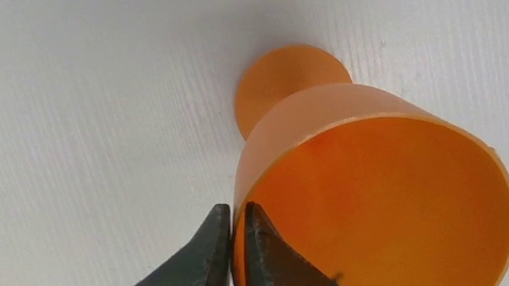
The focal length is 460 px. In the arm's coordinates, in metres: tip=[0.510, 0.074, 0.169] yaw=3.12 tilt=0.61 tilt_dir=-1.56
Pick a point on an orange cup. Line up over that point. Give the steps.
Orange cup: at (427, 206)
Spot straight below the gripper: (244, 122)
Offset right in the picture ≈ 0.068 m
Offset up in the picture ≈ -0.005 m
Picture right, in the arm's axes = (cos(yaw), sin(yaw)) = (cos(3.12), sin(3.12)) = (-1.000, 0.022)
Picture up, in the arm's axes = (-sin(yaw), cos(yaw)) = (-0.022, -1.000)
Move = offset right × picture right + offset up × picture up = 0.068 × (-1.000, 0.022) + (-0.005) × (-0.022, -1.000) = (-0.068, 0.006) m
Target = tip + move = (0.510, 0.074) + (-0.068, 0.006) = (0.442, 0.080) m
Length of the move = √((-0.068)² + 0.006²) = 0.068 m
Lined up before the move (within 0.02 m)? 0.068 ≥ 0.02, so no
